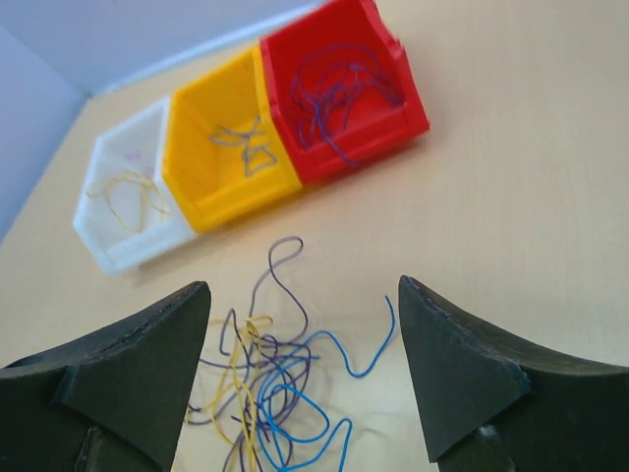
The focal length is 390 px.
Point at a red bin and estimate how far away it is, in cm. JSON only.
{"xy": [346, 33], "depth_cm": 41.2}
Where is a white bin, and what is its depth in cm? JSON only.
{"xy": [105, 236], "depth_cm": 42.0}
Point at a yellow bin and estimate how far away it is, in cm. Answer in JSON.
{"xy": [228, 166], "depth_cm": 45.6}
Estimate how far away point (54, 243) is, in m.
0.56
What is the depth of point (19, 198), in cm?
72.1
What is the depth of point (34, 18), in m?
0.68
